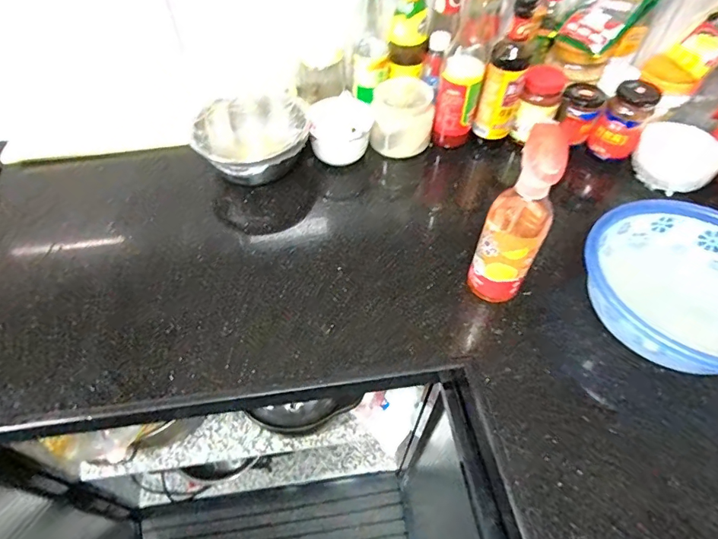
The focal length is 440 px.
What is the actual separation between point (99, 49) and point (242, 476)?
111.2 centimetres

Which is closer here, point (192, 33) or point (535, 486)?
point (535, 486)

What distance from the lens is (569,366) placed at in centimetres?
57.4

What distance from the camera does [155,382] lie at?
0.540 metres

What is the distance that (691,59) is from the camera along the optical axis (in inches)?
27.55

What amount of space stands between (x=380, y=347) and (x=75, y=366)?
1.286ft

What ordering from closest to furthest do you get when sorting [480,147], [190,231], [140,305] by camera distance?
[140,305]
[190,231]
[480,147]

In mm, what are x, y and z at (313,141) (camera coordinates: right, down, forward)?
(-77, -213, 725)

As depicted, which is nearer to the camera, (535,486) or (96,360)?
(535,486)

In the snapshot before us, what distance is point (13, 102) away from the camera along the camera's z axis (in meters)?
1.133

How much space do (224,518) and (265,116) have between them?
975 mm

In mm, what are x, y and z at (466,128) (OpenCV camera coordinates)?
(185, -245, 773)

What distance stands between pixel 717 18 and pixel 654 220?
339 millimetres

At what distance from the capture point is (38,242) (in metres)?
0.664

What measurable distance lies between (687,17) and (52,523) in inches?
60.57

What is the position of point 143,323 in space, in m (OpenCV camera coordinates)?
(-0.294, 0.073, 0.587)

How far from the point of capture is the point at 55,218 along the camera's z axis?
0.711m

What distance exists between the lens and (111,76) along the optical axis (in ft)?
3.754

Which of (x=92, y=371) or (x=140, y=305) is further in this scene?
(x=140, y=305)

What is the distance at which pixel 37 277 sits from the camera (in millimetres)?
622

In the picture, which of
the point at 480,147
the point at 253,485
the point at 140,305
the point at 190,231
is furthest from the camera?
the point at 253,485

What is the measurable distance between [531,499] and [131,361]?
492mm

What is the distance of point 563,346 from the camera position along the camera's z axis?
0.588m
